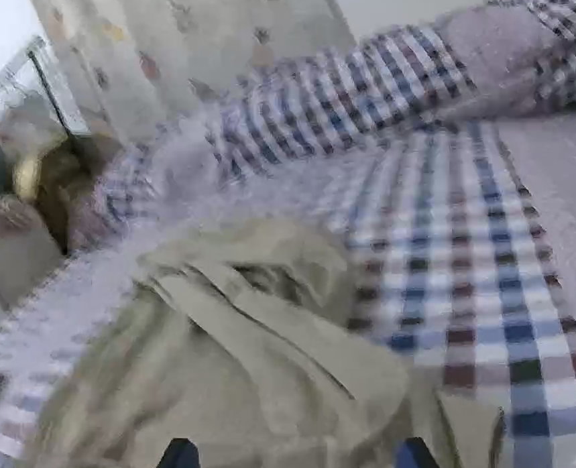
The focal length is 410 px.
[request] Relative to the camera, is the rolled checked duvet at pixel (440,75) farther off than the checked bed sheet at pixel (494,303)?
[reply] yes
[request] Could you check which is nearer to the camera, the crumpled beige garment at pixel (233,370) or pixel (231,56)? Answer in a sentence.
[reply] Of pixel (231,56) and the crumpled beige garment at pixel (233,370), the one nearer the lens is the crumpled beige garment at pixel (233,370).
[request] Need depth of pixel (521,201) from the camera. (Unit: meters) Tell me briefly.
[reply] The depth of pixel (521,201) is 0.49 meters.
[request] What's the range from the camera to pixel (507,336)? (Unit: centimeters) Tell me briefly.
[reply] The camera sees pixel (507,336) at a depth of 29 centimeters.
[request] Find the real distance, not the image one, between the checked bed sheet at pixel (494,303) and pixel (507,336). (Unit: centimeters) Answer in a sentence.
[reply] Between the checked bed sheet at pixel (494,303) and pixel (507,336), the distance is 6 centimeters.
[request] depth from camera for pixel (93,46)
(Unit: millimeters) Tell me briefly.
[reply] Pixel (93,46) sits 1554 millimeters from the camera.
